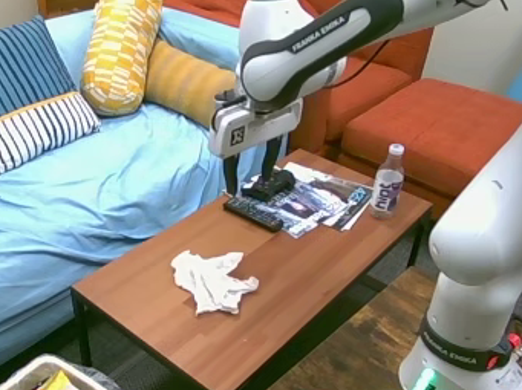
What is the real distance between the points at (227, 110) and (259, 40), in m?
0.123
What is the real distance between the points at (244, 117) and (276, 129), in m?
0.098
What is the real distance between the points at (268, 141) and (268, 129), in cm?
5.2
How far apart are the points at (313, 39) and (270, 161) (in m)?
0.367
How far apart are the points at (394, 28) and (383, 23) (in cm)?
1.8
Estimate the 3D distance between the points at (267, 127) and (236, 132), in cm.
7.4
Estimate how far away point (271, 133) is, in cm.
107.8
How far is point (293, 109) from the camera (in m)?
1.086
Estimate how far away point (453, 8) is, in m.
0.719
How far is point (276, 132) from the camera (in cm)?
108.5
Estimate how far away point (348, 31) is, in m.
0.758
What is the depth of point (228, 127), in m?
0.994
